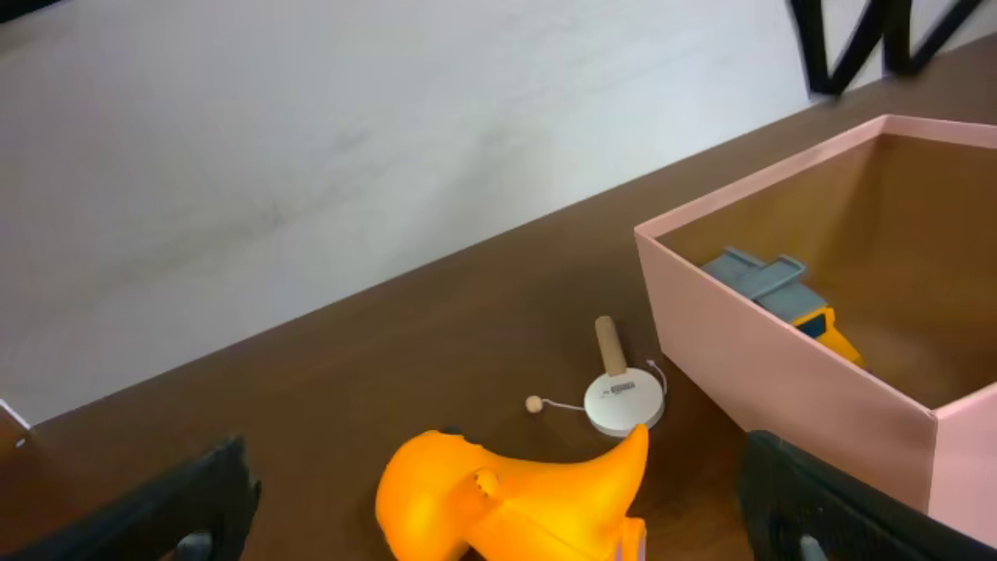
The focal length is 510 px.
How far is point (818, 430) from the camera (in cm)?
21.6
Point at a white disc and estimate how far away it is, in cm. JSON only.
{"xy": [625, 396], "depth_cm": 32.5}
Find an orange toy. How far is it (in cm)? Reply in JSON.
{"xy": [521, 508], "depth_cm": 21.9}
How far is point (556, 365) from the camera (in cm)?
39.0
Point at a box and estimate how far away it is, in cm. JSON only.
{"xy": [874, 208], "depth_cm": 34.6}
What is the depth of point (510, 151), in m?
0.597
